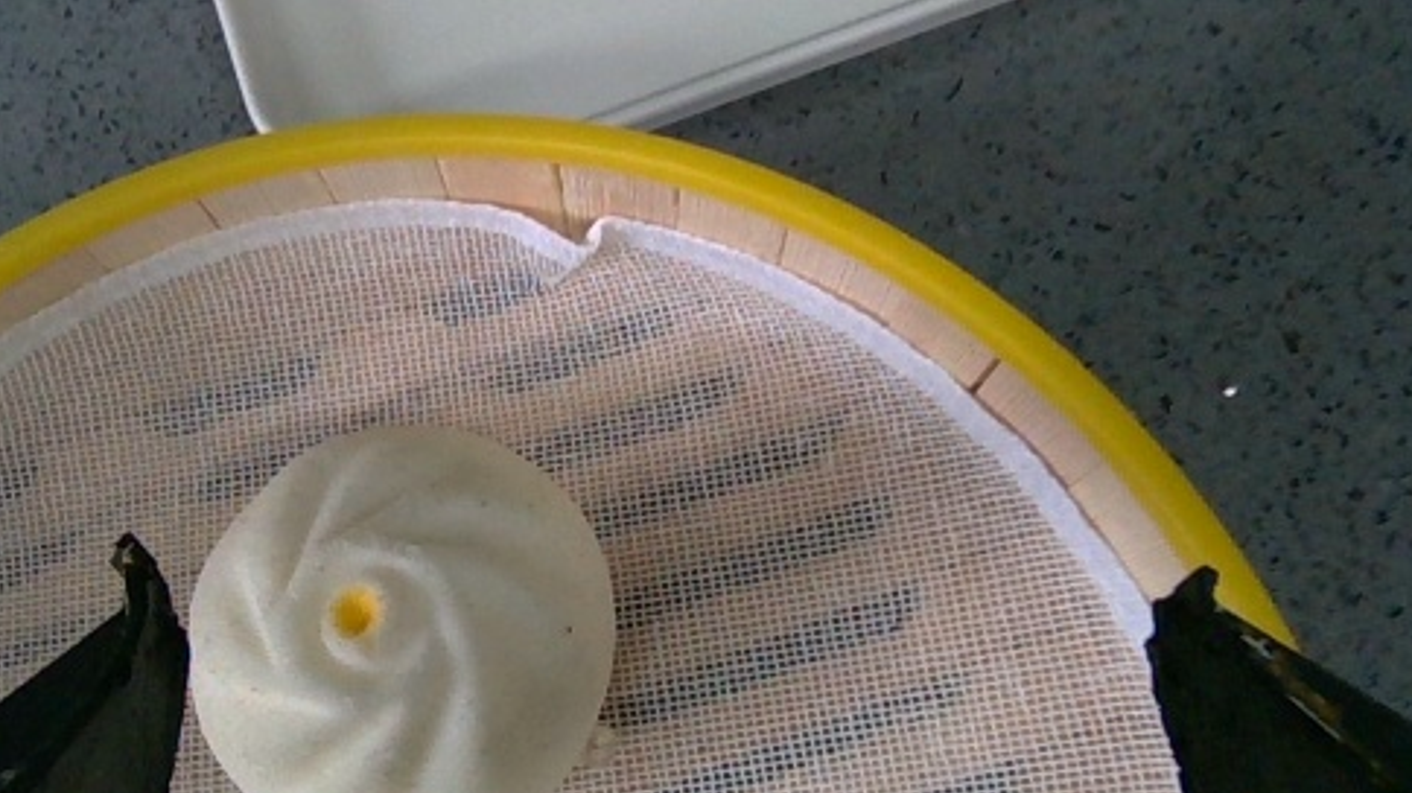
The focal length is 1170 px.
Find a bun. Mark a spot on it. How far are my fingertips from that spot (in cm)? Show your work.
Where the fingertips would meet: pixel (653, 631), depth ~ 10.2 cm
Bun: pixel (398, 651), depth ~ 14.0 cm
Ahead = object depth - fingertip depth = 14.0 - 10.2 = 3.8 cm
Right of the fingertips ~ -2.7 cm
Down from the fingertips ~ 1.1 cm
Total distance = sqrt(ahead**2 + right**2 + down**2) = sqrt(3.8**2 + (-2.7)**2 + 1.1**2) = 4.8 cm
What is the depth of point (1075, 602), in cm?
16.1
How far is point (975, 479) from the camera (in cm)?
16.7
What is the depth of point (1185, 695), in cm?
9.4
